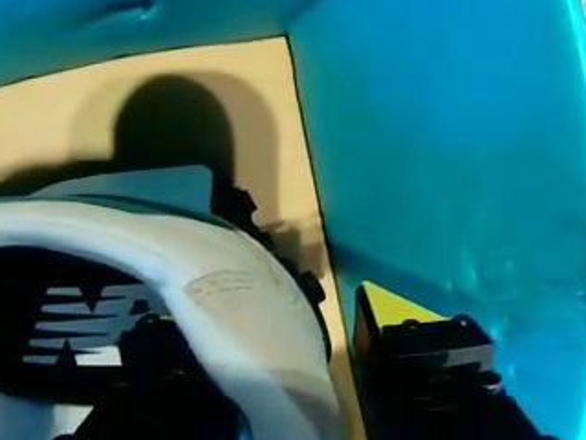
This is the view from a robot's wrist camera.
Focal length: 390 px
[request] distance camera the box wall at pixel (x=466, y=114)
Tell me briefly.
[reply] Somewhere near 3.4 in.
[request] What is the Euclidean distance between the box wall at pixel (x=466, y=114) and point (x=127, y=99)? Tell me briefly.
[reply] My estimate is 5.1 in.
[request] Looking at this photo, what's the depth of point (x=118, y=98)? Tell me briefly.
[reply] The camera is 5.7 in from point (x=118, y=98).
